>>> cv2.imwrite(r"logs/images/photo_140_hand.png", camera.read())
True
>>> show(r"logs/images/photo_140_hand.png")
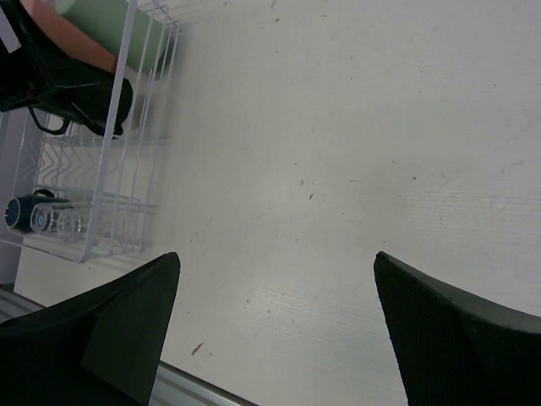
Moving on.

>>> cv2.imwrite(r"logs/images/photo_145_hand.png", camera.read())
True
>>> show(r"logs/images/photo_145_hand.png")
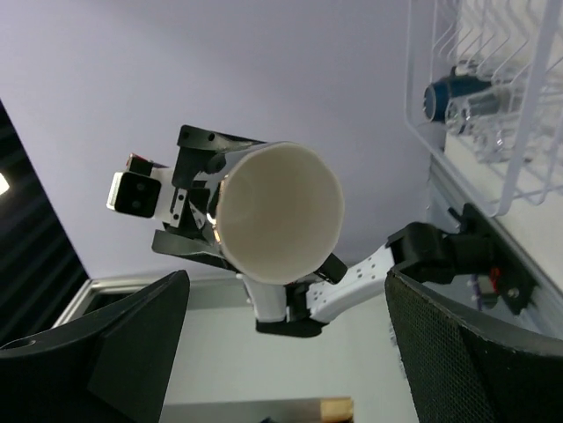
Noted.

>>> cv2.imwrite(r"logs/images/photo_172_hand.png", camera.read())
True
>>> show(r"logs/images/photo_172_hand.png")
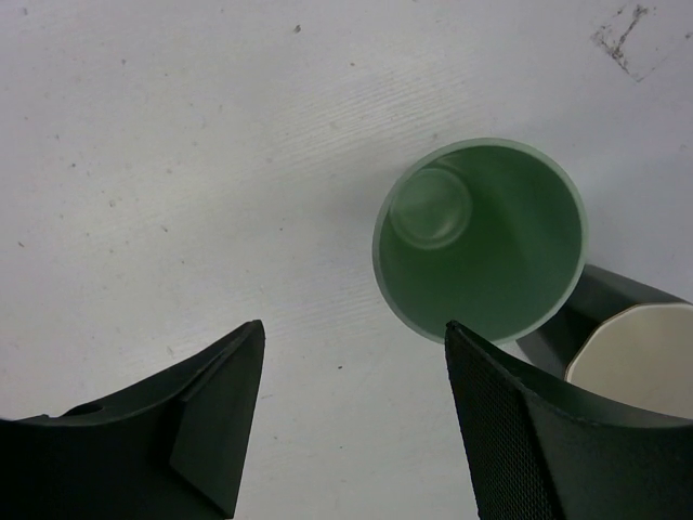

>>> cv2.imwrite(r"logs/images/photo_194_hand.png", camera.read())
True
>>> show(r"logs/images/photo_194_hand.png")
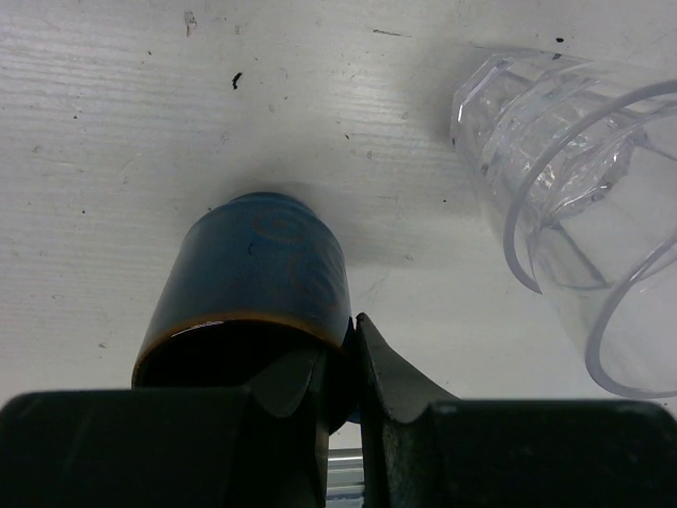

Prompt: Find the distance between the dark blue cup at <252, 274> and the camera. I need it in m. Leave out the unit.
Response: 0.12

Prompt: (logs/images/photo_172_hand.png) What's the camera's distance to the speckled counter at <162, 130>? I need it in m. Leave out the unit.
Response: 0.28

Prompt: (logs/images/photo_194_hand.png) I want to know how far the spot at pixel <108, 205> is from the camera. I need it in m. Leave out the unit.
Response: 0.16

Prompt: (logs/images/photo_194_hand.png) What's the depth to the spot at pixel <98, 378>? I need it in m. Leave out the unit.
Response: 0.22

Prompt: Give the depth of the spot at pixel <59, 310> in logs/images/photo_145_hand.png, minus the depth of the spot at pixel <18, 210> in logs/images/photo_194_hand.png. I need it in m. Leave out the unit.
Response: 2.56

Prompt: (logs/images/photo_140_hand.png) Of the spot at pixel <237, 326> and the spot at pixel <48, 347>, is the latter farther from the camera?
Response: nope

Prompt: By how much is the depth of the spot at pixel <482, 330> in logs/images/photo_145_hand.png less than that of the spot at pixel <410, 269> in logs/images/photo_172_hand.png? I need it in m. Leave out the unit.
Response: 0.18

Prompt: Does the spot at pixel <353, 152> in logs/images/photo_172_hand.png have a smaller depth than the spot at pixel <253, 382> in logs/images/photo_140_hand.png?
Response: yep

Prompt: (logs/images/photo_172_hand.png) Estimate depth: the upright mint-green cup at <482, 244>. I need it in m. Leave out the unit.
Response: 0.26

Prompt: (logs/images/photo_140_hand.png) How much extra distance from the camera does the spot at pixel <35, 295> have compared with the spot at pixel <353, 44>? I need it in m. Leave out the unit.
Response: 0.27

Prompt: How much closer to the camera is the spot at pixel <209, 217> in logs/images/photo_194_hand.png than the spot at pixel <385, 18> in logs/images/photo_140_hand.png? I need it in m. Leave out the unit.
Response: 0.22

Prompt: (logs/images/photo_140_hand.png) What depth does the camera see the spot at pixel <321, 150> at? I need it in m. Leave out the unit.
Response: 0.39

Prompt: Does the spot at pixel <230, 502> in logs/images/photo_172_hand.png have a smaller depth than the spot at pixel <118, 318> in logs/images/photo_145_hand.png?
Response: nope

